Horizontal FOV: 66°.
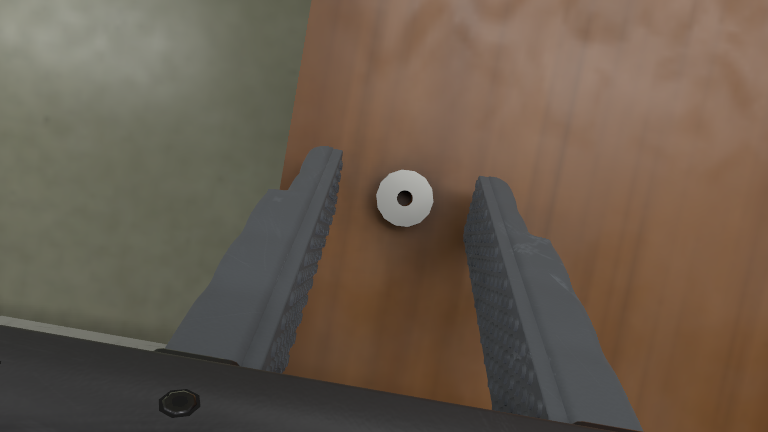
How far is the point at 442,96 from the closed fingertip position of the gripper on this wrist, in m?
0.043

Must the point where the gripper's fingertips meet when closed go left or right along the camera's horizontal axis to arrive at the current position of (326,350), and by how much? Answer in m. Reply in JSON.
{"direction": "left", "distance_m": 0.030}

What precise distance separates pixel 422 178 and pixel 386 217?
0.76 inches

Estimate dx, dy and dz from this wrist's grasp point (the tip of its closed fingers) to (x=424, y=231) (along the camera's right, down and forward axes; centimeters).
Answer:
(0.8, 1.4, 1.9)

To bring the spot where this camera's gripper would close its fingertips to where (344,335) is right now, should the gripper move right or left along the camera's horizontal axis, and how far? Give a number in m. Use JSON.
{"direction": "left", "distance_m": 0.023}

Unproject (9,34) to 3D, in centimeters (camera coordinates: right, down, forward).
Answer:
(-60.1, -29.1, 95.2)

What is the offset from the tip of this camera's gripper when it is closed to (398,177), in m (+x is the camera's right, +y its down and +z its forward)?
(-0.002, -0.006, 0.008)

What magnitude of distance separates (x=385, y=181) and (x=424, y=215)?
0.062ft

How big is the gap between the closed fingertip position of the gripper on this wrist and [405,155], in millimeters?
22

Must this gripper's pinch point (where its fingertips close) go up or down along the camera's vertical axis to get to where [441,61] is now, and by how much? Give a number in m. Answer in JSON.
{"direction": "up", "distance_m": 0.050}

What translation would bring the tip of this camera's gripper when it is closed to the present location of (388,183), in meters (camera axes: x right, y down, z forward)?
(-0.006, -0.004, 0.008)

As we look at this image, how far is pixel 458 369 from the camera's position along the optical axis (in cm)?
23.1

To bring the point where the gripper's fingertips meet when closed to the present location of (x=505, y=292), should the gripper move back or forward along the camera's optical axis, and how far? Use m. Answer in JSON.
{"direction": "back", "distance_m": 0.069}

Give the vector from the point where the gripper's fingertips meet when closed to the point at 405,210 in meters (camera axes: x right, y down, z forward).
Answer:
(0.001, 0.006, 0.009)

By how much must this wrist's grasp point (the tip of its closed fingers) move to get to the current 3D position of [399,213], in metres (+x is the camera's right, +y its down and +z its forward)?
(-0.002, 0.007, 0.009)

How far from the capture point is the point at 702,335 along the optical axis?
9.08 inches

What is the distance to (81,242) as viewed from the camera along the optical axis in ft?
3.203

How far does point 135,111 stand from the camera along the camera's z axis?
0.962 metres

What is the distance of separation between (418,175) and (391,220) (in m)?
0.019

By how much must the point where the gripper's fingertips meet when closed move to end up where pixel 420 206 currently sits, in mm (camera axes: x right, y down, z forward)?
(6, 4, 9)
